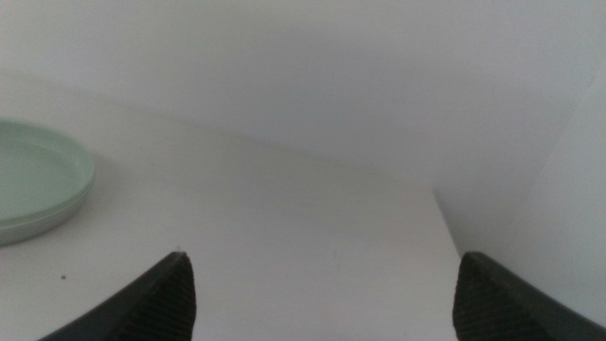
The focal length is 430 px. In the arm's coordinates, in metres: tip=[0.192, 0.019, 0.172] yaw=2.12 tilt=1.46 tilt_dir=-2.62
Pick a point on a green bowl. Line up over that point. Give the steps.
Green bowl: pixel (33, 175)
Going straight down, the gripper lands: below the picture
Gap right in the picture ≈ -0.225 m
Gap up in the picture ≈ 0.270 m
Picture right, in the arm's axes = (cos(yaw), sin(yaw)) = (cos(2.12), sin(2.12)) = (-0.522, 0.853)
Picture up, in the arm's axes = (-sin(yaw), cos(yaw)) = (-0.853, -0.522)
Move = gap right × picture right + gap up × picture up = -0.225 × (-0.522, 0.853) + 0.270 × (-0.853, -0.522) = (-0.113, -0.333) m
Target = tip + move = (0.192, 0.019) + (-0.113, -0.333) = (0.079, -0.314) m
Length of the move = √((-0.113)² + (-0.333)²) = 0.352 m
Lined up to begin with (within 0.02 m)? 0.352 ≥ 0.02, so no
